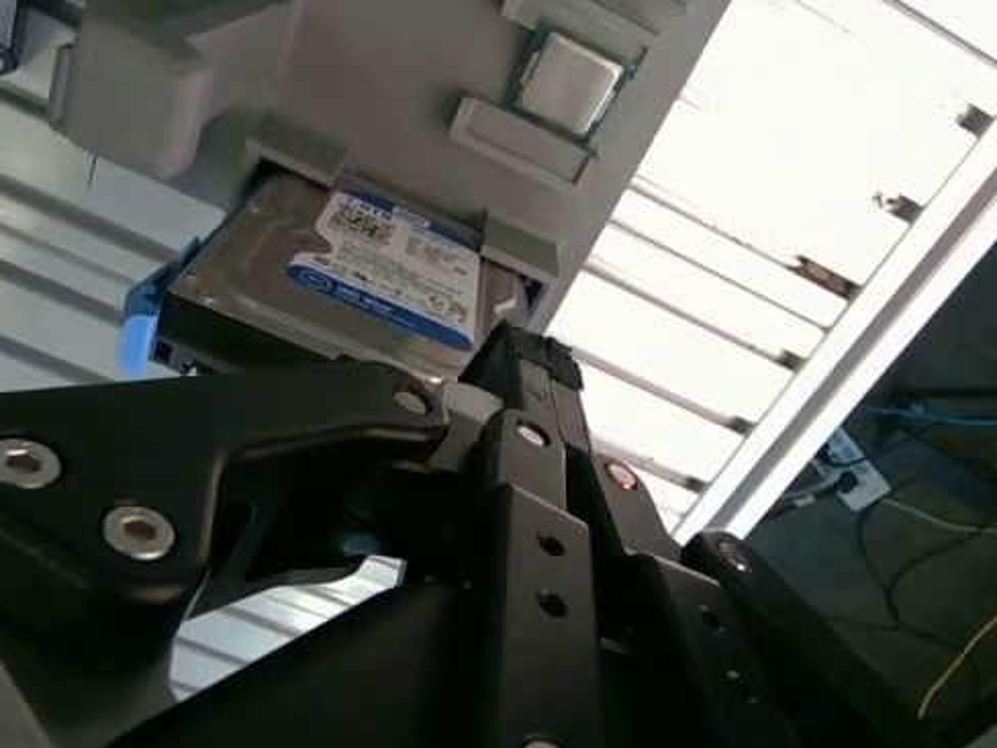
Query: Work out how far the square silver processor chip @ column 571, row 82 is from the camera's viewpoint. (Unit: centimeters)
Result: About 30.0 cm
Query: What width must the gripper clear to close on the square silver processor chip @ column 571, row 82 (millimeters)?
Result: About 34 mm
